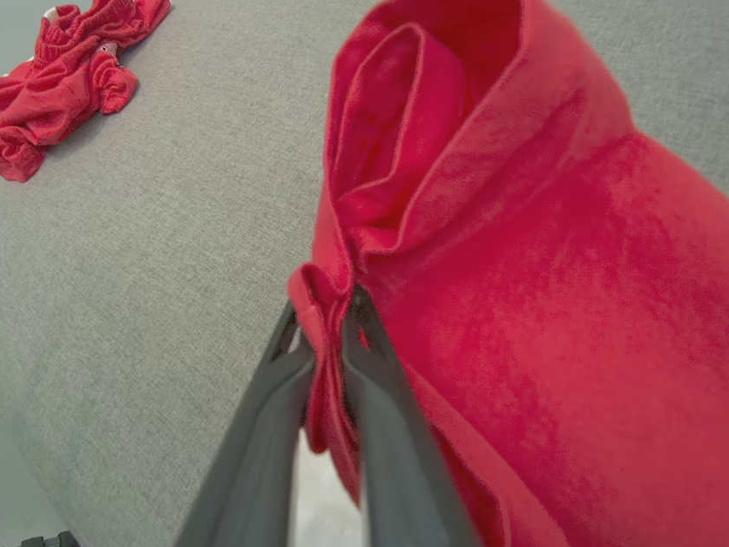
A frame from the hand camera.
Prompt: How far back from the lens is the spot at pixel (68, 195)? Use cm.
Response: About 29.7 centimeters.

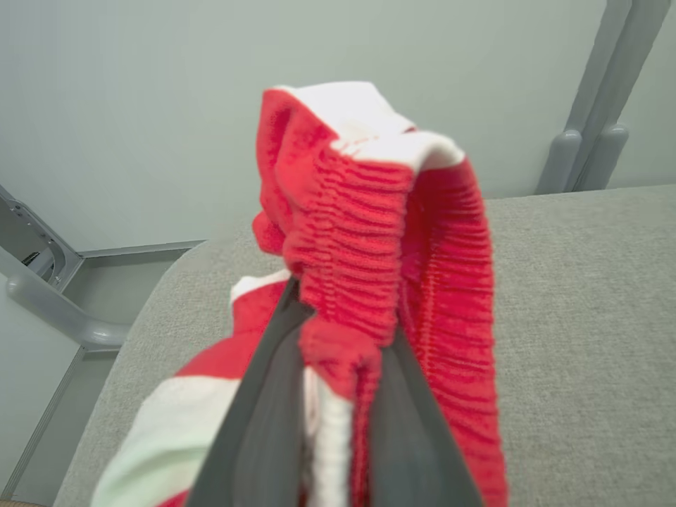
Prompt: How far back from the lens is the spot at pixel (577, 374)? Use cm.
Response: About 18.1 centimeters.

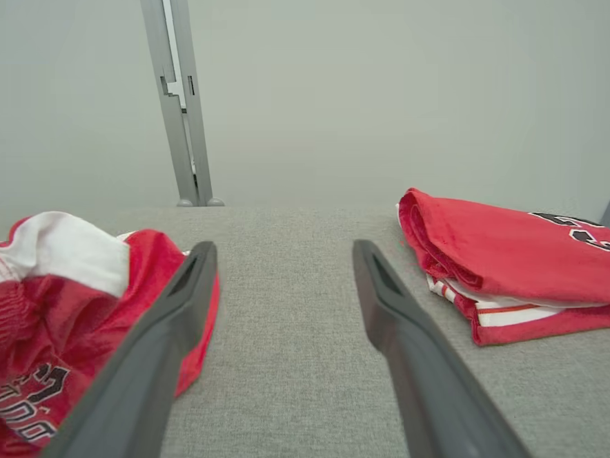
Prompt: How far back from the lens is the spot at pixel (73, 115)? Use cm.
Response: About 66.3 centimeters.

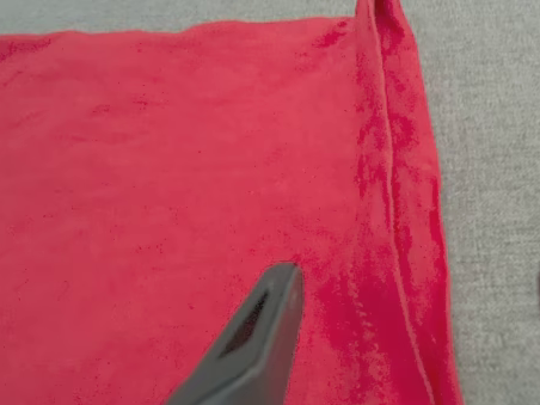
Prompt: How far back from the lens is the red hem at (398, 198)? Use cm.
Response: About 15.2 centimeters.

